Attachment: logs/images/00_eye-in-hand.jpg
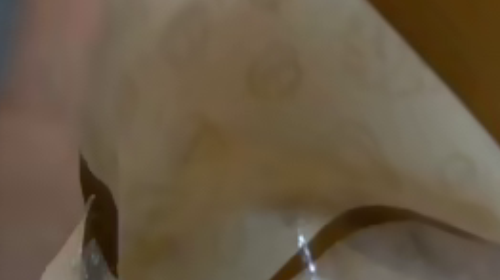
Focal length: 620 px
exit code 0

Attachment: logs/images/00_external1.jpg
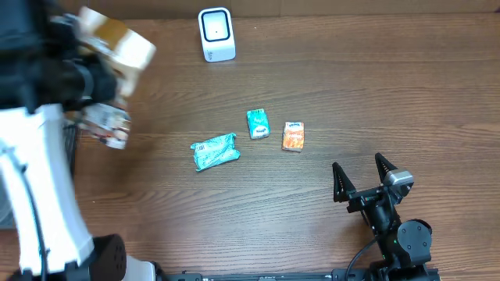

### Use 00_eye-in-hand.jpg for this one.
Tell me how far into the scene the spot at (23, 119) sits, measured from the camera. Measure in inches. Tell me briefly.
Depth: 17.2 inches.

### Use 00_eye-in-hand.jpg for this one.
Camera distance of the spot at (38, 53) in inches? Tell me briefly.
Roughly 17.4 inches.

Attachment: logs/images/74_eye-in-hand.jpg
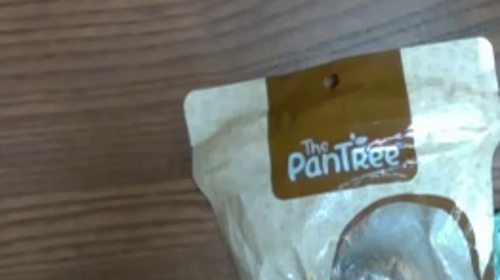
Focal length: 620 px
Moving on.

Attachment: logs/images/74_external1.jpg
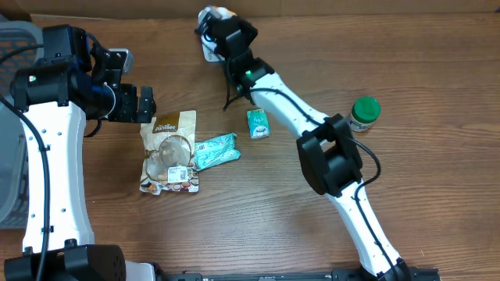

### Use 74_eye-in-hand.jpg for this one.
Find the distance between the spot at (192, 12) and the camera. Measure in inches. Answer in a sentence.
That's 13.1 inches.

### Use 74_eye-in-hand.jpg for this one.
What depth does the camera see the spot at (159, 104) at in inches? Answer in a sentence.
It's roughly 13.1 inches from the lens.

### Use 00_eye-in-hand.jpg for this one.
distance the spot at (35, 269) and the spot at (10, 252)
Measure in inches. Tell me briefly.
roughly 0.7 inches

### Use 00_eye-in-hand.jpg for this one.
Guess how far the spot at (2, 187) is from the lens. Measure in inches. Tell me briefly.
Around 17.0 inches.

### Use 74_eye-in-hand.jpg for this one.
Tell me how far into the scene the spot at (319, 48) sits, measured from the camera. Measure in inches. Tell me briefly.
12.8 inches from the camera.

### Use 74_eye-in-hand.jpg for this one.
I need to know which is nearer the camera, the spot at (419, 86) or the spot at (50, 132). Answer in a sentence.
That's the spot at (419, 86).

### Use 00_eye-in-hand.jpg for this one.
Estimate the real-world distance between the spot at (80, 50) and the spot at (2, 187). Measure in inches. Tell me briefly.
Estimated: 4.0 inches.

